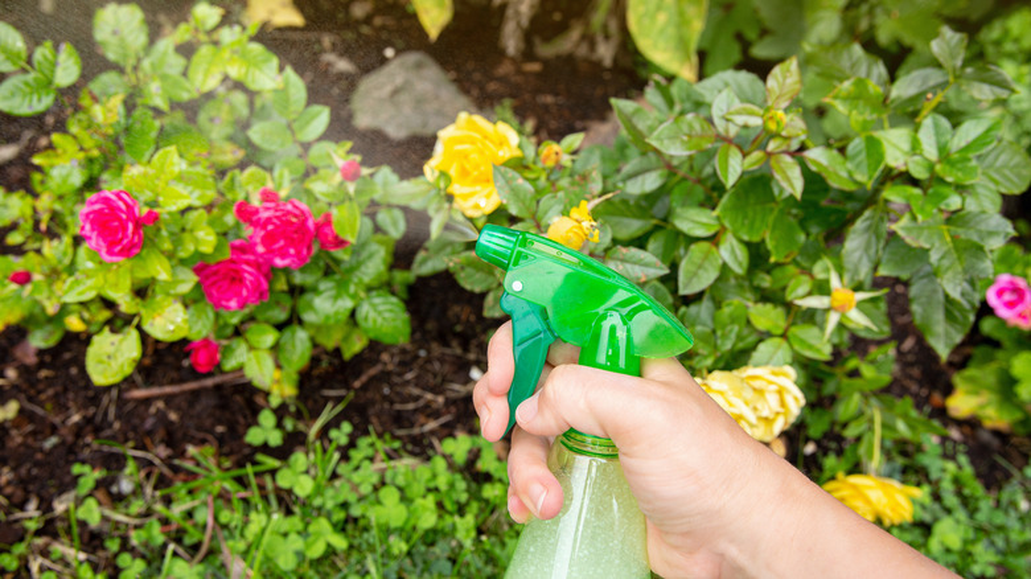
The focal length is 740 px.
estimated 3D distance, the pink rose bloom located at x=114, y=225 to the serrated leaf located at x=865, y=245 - 52.2 centimeters
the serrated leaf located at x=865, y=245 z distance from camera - 53.7 centimeters
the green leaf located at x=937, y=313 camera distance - 56.6 centimeters
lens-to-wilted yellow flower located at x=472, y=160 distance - 52.1 centimeters
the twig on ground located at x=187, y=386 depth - 72.4 centimeters
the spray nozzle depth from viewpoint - 40.6 centimeters
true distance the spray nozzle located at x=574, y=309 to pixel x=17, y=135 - 58.6 centimeters
